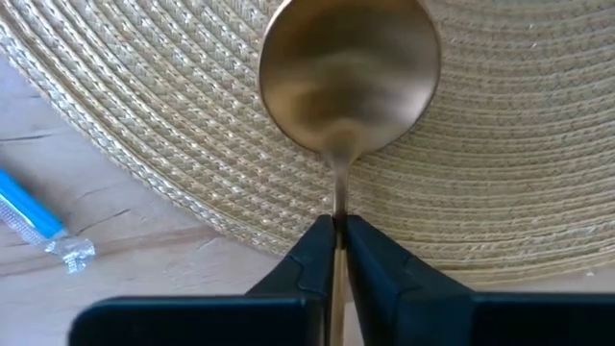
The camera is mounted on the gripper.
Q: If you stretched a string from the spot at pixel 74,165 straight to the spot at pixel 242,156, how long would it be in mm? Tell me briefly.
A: Straight line: 64 millimeters.
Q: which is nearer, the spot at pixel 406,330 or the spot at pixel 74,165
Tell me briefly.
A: The spot at pixel 406,330, by the look of it.
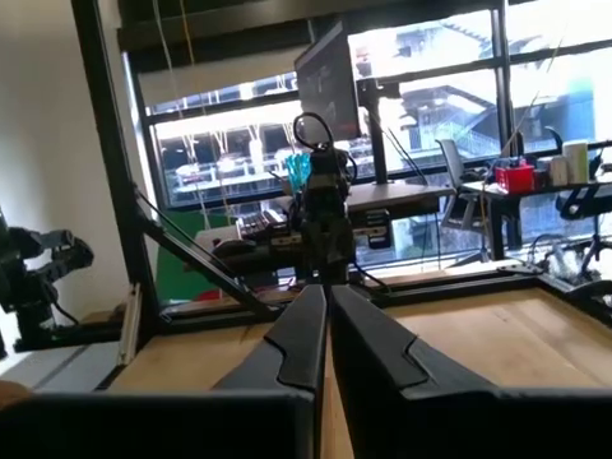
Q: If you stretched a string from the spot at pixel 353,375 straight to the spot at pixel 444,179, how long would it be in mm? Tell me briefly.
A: Straight line: 3642 millimeters.
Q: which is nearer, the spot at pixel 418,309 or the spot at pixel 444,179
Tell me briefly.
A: The spot at pixel 418,309, by the look of it.
